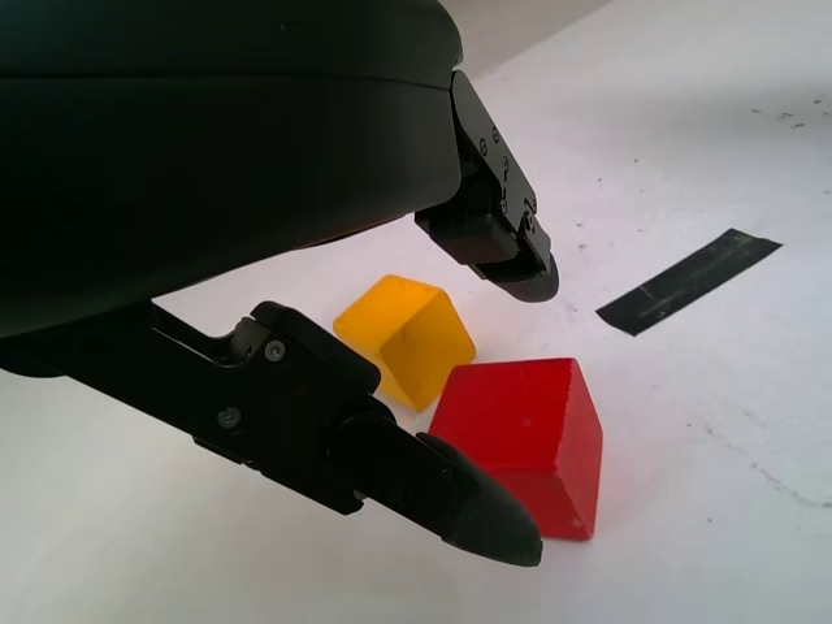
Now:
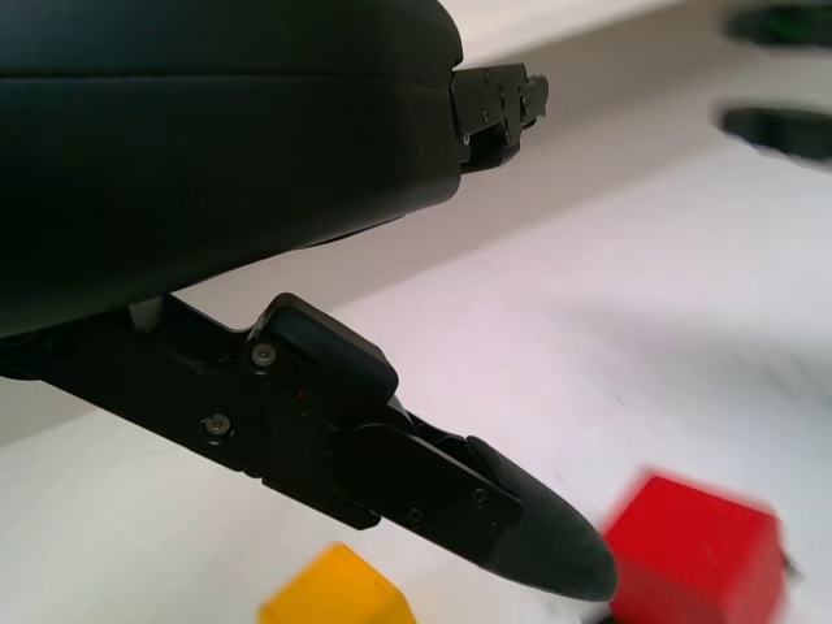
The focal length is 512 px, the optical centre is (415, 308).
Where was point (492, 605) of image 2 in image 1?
[524, 313]
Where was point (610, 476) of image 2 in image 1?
[629, 214]
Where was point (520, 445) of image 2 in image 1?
[548, 204]
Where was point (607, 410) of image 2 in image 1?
[630, 166]
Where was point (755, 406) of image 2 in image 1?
[774, 140]
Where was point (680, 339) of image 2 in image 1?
[707, 98]
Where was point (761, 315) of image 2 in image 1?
[796, 62]
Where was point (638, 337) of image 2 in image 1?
[665, 103]
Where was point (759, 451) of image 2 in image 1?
[771, 174]
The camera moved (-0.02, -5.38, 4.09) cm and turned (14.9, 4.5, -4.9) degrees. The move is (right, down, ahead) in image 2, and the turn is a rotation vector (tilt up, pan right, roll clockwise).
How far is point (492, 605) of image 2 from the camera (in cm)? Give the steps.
Same point in image 1: (524, 313)
Lens distortion: small
Corrected for the turn = (524, 313) rotated by (-14.9, -4.5, 4.9) degrees = (479, 456)
Shift in y = 456 - 605 = -149 px
Pixels from centre = 456 - 308 = 148 px
Depth = (focal length · move down - pixels from centre · move ahead) / shift = (512 · (-5.38) - 148 · 4.09) / (-149) = (-2754.56 - 605.32) / (-149) = -3359.88 / (-149) = 22.5 cm
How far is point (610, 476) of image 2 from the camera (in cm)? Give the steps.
Same point in image 1: (629, 214)
Lens distortion: small
Corrected for the turn = (629, 214) rotated by (-14.9, -4.5, 4.9) degrees = (583, 365)
Shift in y = 365 - 476 = -111 px
Pixels from centre = 365 - 308 = 57 px
Depth = (focal length · move down - pixels from centre · move ahead) / shift = (512 · (-5.38) - 57 · 4.09) / (-111) = (-2754.56 - 233.13) / (-111) = -2987.69 / (-111) = 26.9 cm
